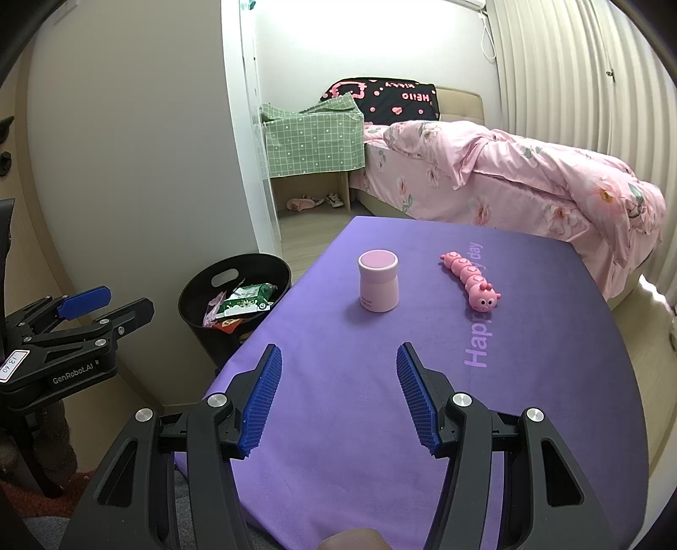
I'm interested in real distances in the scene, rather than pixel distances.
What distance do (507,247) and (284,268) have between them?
431mm

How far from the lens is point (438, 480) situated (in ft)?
0.524

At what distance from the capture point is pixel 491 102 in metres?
1.989

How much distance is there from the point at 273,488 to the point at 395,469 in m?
0.105

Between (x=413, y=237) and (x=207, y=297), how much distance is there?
43.4 cm

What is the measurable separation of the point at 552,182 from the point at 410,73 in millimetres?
2144

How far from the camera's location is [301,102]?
176.8 cm

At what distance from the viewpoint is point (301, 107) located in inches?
70.59

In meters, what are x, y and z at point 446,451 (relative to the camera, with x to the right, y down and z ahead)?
(0.032, 0.050, 0.062)

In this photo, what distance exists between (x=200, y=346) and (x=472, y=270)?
64.2cm

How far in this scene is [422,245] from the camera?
0.468 meters

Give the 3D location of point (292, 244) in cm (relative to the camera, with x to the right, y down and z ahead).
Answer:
(-30.1, -26.2, 167.8)

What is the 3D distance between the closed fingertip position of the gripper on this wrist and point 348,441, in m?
0.127

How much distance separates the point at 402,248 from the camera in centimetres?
46.8

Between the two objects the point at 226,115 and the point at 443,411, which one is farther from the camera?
the point at 226,115

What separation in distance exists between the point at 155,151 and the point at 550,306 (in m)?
0.697

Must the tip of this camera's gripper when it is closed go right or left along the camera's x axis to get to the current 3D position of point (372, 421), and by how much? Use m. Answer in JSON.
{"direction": "right", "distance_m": 0.031}

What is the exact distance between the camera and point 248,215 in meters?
0.469

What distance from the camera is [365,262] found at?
319 mm

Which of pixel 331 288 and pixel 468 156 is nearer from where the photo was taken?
pixel 331 288

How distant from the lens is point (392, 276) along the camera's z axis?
316 mm

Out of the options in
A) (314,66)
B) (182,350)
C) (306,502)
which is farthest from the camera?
(314,66)

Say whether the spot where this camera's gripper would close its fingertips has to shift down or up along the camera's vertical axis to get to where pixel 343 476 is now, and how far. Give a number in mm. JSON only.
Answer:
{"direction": "down", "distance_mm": 123}

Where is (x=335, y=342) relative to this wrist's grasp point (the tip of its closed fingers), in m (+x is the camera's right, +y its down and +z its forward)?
(-0.004, 0.031, 0.178)

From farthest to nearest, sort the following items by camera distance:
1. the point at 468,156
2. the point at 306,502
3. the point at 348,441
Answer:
1. the point at 468,156
2. the point at 348,441
3. the point at 306,502

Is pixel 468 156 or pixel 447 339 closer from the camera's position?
pixel 447 339

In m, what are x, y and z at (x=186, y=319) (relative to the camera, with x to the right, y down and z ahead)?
(-0.259, 0.059, 0.391)
